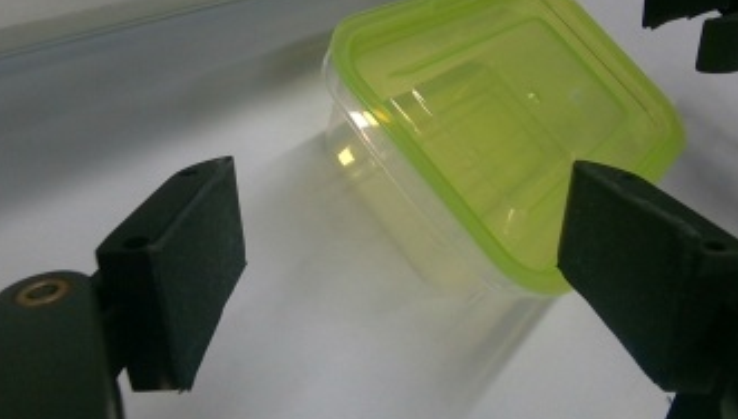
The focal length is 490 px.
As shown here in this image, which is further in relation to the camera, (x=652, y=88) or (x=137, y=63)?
(x=652, y=88)

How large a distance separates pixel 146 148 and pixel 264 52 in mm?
68

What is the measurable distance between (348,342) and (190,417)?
0.052 metres

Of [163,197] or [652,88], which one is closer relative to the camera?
[163,197]

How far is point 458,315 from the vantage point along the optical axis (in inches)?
7.20

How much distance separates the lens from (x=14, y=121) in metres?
0.148

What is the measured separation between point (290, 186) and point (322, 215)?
1.6 cm

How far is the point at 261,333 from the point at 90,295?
0.085 m

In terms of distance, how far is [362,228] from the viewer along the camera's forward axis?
183 mm

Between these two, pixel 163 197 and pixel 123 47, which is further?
pixel 123 47

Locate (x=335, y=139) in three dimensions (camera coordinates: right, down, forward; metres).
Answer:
(-0.014, -0.029, 0.197)

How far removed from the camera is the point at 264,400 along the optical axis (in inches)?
5.58

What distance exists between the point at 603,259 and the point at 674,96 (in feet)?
1.045

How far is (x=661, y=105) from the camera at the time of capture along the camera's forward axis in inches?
8.54

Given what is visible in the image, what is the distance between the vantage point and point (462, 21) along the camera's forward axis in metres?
0.210

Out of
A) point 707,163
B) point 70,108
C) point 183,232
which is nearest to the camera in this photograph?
point 183,232

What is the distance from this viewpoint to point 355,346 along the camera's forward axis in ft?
0.527

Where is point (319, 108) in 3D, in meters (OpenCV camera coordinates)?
(-0.021, -0.042, 0.201)

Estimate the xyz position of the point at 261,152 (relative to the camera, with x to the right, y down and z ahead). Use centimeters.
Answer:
(-4.0, -2.1, 18.0)

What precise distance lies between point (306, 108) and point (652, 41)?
1.024ft

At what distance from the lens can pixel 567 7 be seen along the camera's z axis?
0.742 ft

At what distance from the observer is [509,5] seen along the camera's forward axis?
0.740 ft

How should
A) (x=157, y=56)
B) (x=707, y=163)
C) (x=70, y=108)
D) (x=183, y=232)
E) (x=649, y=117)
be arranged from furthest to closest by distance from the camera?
1. (x=707, y=163)
2. (x=649, y=117)
3. (x=157, y=56)
4. (x=70, y=108)
5. (x=183, y=232)
